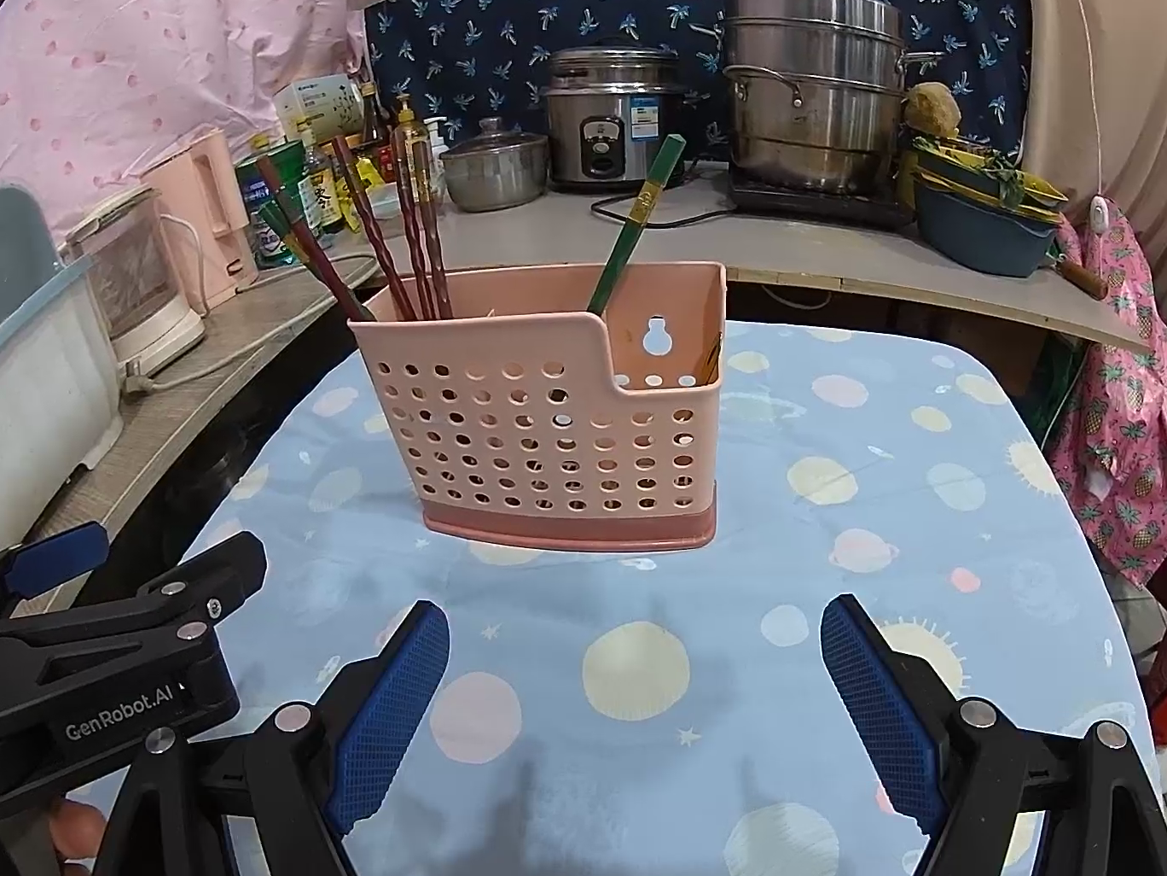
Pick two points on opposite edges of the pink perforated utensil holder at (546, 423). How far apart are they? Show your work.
True size ≈ 16.0 cm
Opposite edges: (538, 266), (540, 547)
Apparent size = √((540 - 538)² + (547 - 266)²) = 281 px
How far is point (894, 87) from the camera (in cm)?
54.4
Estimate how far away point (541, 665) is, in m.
0.25
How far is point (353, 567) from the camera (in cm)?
29.9
